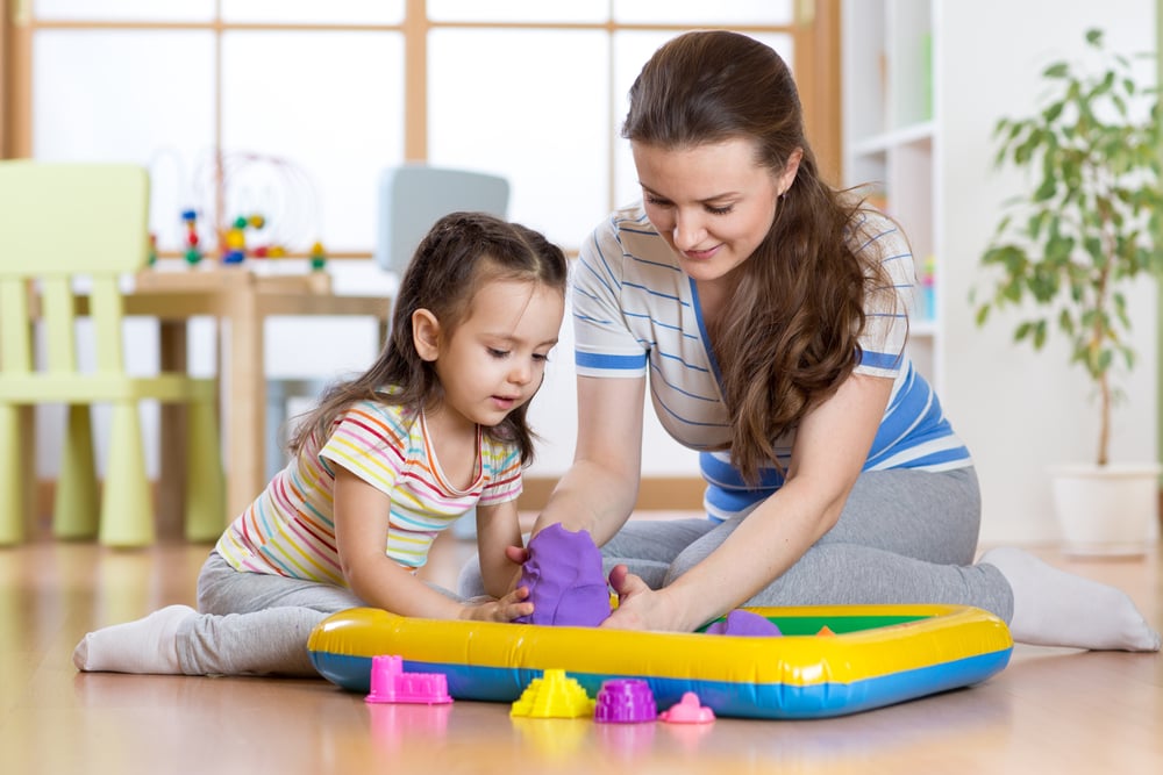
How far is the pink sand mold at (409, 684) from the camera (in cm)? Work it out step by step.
Opposite edges: (366, 697), (452, 699)
Physical size ≈ 7.4 cm
Size in the image = sqrt((452 - 366)^2 + (699 - 697)^2) = 86 px
Focal length ≈ 2600 px
Depth = focal length * physical size / size in the image = 2600 * 7.4 / 86 = 223.7 cm
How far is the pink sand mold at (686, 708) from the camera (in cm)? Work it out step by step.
Opposite edges: (657, 718), (715, 718)
Physical size ≈ 4.8 cm
Size in the image = 715 - 657 = 58 px
Depth = focal length * physical size / size in the image = 2600 * 4.8 / 58 = 215.2 cm
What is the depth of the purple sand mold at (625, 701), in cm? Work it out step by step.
Opposite edges: (595, 704), (656, 704)
Physical size ≈ 5.0 cm
Size in the image = 656 - 595 = 61 px
Depth = focal length * physical size / size in the image = 2600 * 5.0 / 61 = 213.1 cm
